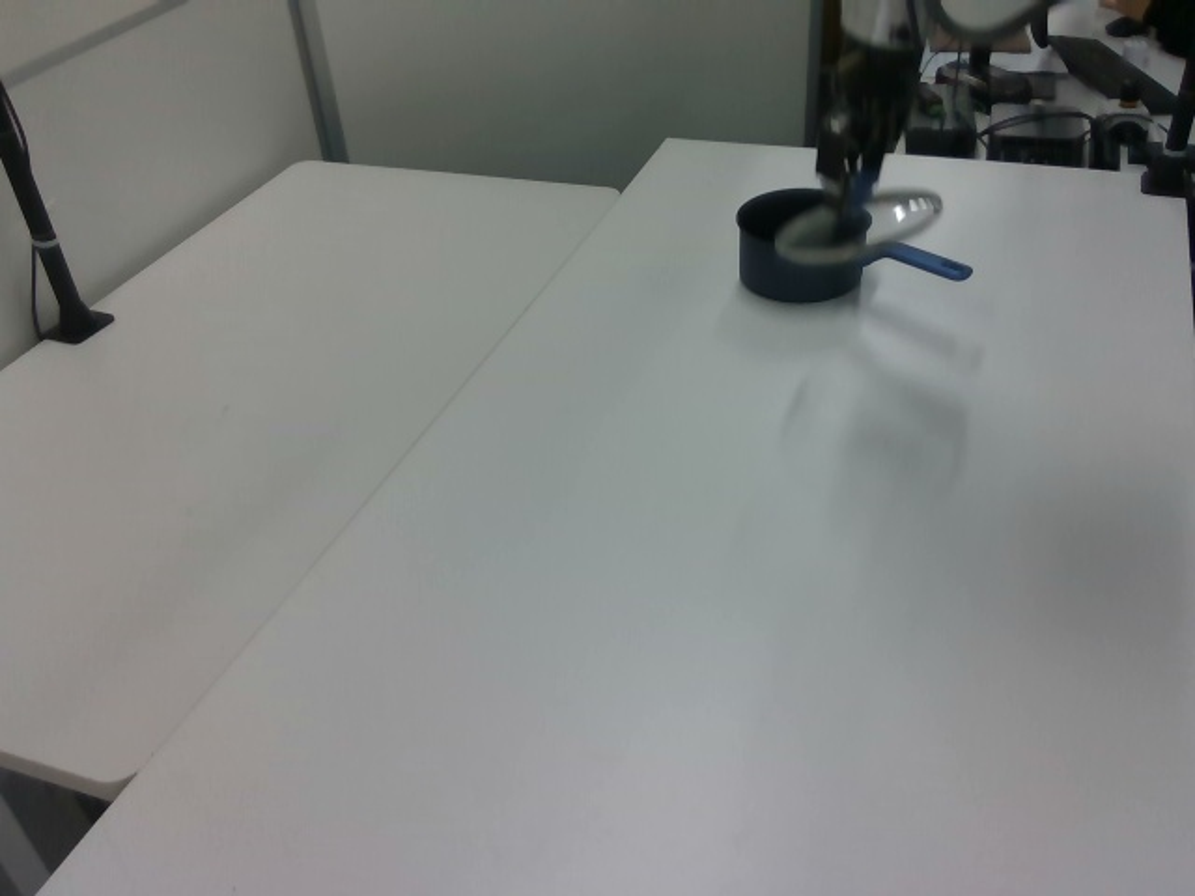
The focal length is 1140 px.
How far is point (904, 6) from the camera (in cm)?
100.0
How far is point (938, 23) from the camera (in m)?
0.92
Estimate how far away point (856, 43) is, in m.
1.06
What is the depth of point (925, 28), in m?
1.02
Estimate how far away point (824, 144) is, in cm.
109.5
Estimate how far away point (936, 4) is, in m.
0.90
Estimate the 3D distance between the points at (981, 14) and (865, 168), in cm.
31.5
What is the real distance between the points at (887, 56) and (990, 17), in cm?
16.2
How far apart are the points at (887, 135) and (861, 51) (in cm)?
11.7
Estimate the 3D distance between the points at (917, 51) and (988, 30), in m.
0.16
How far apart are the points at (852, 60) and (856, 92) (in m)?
0.03
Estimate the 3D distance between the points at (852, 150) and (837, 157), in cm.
3.2
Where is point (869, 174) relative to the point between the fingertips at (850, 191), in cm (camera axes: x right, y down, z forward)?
2.2, -2.0, 1.2
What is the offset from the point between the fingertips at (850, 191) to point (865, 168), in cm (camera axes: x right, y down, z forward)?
1.8, -2.6, 1.1
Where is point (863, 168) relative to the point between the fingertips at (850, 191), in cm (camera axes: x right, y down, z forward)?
1.7, -2.6, 1.3
